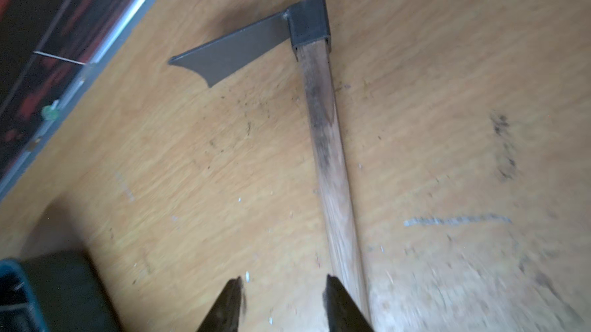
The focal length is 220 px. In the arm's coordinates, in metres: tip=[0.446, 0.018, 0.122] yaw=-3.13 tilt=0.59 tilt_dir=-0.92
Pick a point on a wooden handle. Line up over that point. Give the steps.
Wooden handle: pixel (314, 52)
Spot straight below the gripper: (324, 225)
Error right in the picture ~ -0.003 m
Error up in the picture ~ 0.131 m
Picture right, in the arm's axes = (cos(yaw), sin(yaw)) = (cos(-3.13), sin(-3.13)) = (-1.000, -0.012)
Picture up, in the arm's axes = (-sin(yaw), cos(yaw)) = (0.012, -1.000)
Move = error right * picture right + error up * picture up = -0.003 * (-1.000, -0.012) + 0.131 * (0.012, -1.000) = (0.005, -0.131) m
New position = tip + move = (0.446, 0.018) + (0.005, -0.131) = (0.451, -0.113) m
Distance to move = sqrt(0.005**2 + (-0.131)**2) = 0.131 m
Lined up already (within 0.02 m)? 0.131 >= 0.02, so no
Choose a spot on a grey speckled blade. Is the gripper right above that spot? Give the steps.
Grey speckled blade: pixel (217, 59)
Spot straight below the gripper: (324, 225)
Error right in the picture ~ -0.087 m
Error up in the picture ~ 0.137 m
Picture right, in the arm's axes = (cos(yaw), sin(yaw)) = (cos(-3.13), sin(-3.13)) = (-1.000, -0.012)
Picture up, in the arm's axes = (-sin(yaw), cos(yaw)) = (0.012, -1.000)
Move = error right * picture right + error up * picture up = -0.087 * (-1.000, -0.012) + 0.137 * (0.012, -1.000) = (0.089, -0.136) m
New position = tip + move = (0.446, 0.018) + (0.089, -0.136) = (0.535, -0.118) m
Distance to move = sqrt(0.089**2 + (-0.136)**2) = 0.163 m
Lined up (within 0.02 m)? 0.163 >= 0.02, so no
